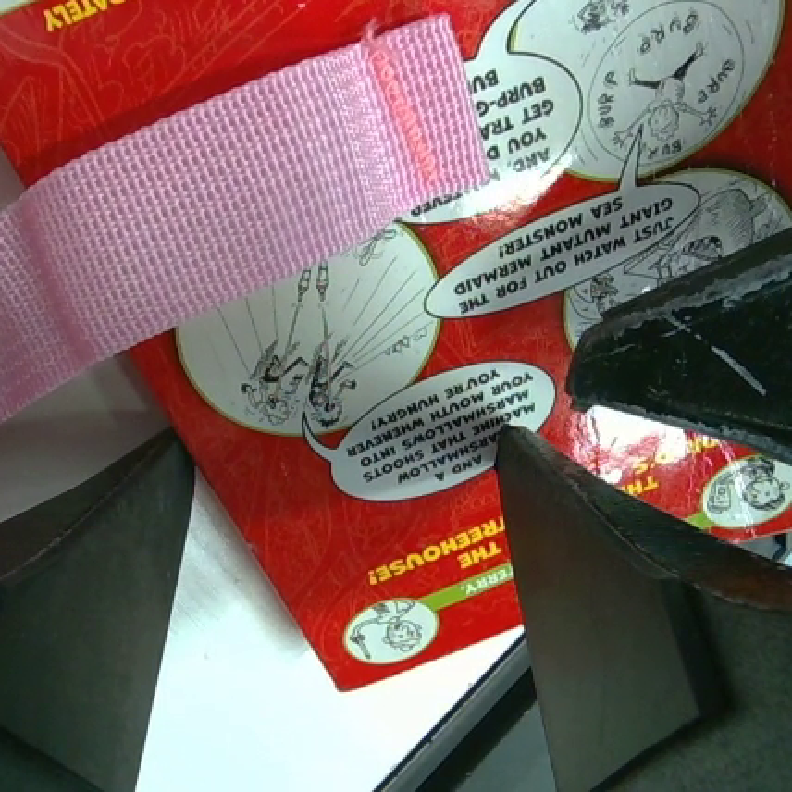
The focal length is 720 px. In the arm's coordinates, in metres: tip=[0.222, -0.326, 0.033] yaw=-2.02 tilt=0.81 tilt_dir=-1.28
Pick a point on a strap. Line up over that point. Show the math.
Strap: at (128, 258)
Going straight down, the gripper lands at: (340, 444)
Offset right in the image ≈ -0.041 m
Offset up in the image ≈ 0.047 m
Image right, in the arm's axes = (cos(yaw), sin(yaw)) = (cos(-2.02), sin(-2.02)) = (-0.434, -0.901)
Image up, in the arm's axes = (-sin(yaw), cos(yaw)) = (0.901, -0.434)
Move = offset right × image right + offset up × image up = -0.041 × (-0.434, -0.901) + 0.047 × (0.901, -0.434) = (0.060, 0.017) m
New position = tip + move = (0.222, -0.326) + (0.060, 0.017) = (0.282, -0.309) m
Length of the move = √(0.060² + 0.017²) = 0.062 m
Lined up before the move (within 0.02 m)? 0.062 ≥ 0.02, so no
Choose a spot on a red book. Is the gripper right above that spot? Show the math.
Red book: at (313, 15)
Going straight down, the gripper lands at: (340, 444)
Offset right in the image ≈ -0.013 m
Offset up in the image ≈ 0.080 m
Image right, in the arm's axes = (cos(yaw), sin(yaw)) = (cos(-2.02), sin(-2.02)) = (-0.434, -0.901)
Image up, in the arm's axes = (-sin(yaw), cos(yaw)) = (0.901, -0.434)
Move = offset right × image right + offset up × image up = -0.013 × (-0.434, -0.901) + 0.080 × (0.901, -0.434) = (0.078, -0.023) m
New position = tip + move = (0.222, -0.326) + (0.078, -0.023) = (0.300, -0.349) m
Length of the move = √(0.078² + (-0.023)²) = 0.081 m
Lined up (within 0.02 m)? 0.081 ≥ 0.02, so no
